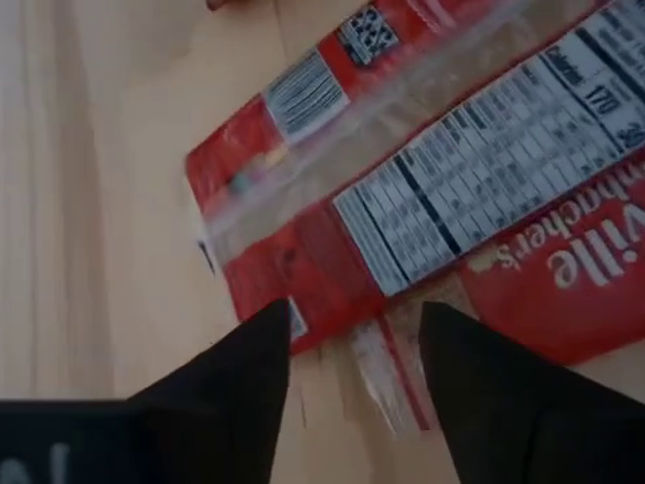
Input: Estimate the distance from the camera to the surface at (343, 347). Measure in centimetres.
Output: 14.8 centimetres
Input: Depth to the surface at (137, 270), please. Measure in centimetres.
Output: 18.7 centimetres
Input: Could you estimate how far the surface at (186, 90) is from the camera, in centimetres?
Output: 19.7 centimetres
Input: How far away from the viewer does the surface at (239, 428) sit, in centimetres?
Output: 6.2 centimetres
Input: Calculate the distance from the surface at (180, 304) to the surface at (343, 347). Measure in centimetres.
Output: 7.1 centimetres
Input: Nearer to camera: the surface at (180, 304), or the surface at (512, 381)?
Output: the surface at (512, 381)
